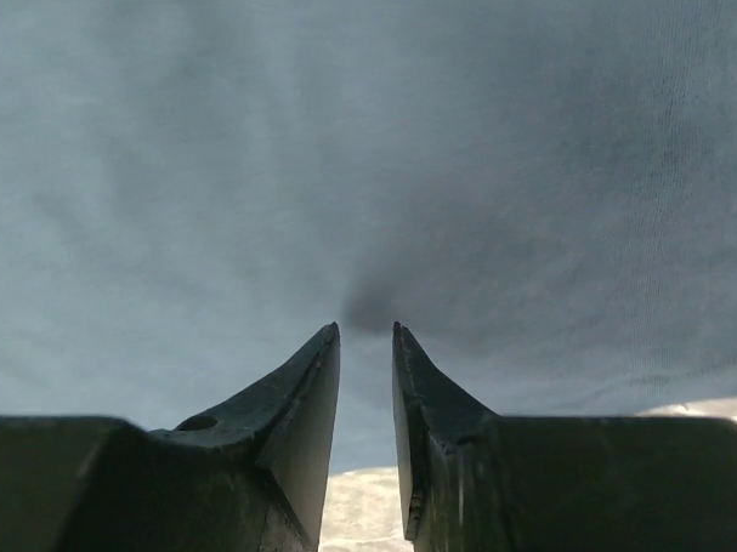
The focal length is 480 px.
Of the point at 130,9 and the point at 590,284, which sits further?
the point at 590,284

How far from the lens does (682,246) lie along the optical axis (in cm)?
13.7

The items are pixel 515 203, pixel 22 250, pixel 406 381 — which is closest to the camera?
pixel 406 381

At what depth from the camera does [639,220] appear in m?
0.131

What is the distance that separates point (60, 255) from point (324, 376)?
96 millimetres

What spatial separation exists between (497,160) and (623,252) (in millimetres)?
51

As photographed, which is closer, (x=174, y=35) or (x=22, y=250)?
(x=174, y=35)

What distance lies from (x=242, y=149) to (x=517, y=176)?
0.072m

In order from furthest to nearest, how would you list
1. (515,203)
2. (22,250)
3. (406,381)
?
(22,250) → (515,203) → (406,381)

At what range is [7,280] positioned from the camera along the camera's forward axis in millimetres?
160

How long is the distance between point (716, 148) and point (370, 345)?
0.118m

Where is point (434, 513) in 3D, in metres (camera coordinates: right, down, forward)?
(0.008, 0.029, 0.057)

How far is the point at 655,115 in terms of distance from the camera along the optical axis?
11.2 cm

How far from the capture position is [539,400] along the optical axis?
7.44 inches

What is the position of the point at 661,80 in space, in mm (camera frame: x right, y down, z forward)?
(67, -45, 107)

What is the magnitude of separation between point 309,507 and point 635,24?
0.411ft

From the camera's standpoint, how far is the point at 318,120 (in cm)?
11.8

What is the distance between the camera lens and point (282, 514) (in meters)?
0.078

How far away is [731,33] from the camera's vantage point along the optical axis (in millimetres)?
100

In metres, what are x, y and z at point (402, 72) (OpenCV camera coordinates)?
(0.008, -0.047, 0.109)

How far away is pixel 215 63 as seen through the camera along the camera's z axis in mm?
110

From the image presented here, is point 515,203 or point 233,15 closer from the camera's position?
point 233,15

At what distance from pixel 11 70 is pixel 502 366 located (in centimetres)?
17.0
